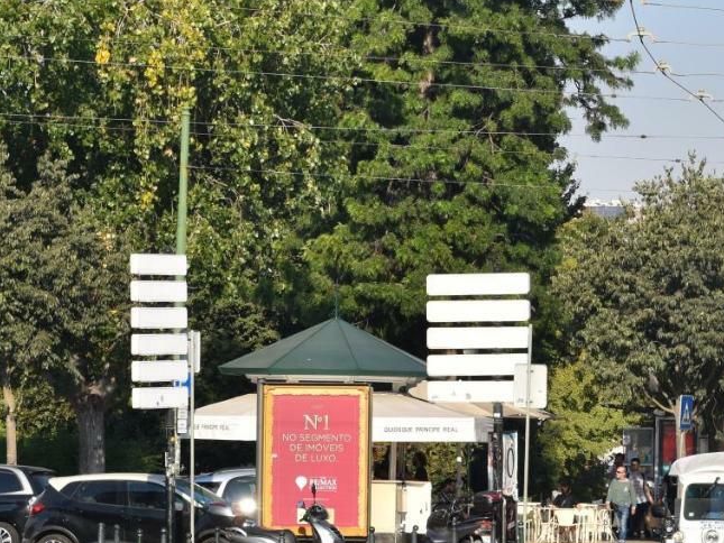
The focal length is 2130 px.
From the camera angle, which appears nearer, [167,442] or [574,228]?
[167,442]

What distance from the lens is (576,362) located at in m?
61.3

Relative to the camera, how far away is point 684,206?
5630 cm

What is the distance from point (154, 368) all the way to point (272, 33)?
1786 centimetres

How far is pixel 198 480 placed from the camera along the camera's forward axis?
40.5 metres

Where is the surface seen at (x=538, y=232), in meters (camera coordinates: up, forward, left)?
(0.97, 53.21, -4.41)

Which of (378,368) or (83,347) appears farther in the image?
(83,347)

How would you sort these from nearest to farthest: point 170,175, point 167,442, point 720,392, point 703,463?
point 703,463, point 167,442, point 170,175, point 720,392

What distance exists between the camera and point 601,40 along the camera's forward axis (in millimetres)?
53061

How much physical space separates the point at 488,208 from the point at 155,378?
2300 cm

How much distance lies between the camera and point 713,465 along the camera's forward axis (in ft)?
78.8

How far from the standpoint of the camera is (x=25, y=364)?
154 feet

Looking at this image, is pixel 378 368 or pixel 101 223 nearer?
pixel 378 368

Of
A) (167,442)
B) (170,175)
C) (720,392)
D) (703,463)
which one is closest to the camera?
(703,463)

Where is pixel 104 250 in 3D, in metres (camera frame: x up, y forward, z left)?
(0.47, 47.84, 5.74)

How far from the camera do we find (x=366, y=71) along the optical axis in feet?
166

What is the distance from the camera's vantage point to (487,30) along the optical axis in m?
50.4

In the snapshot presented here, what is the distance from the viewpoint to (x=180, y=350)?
3009cm

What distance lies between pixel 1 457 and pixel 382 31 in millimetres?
14308

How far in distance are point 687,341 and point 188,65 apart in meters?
16.7

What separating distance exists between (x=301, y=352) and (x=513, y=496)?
4.30m

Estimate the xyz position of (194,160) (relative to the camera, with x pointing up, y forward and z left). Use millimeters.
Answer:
(2460, 47477, 3716)

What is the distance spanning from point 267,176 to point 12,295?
6182mm
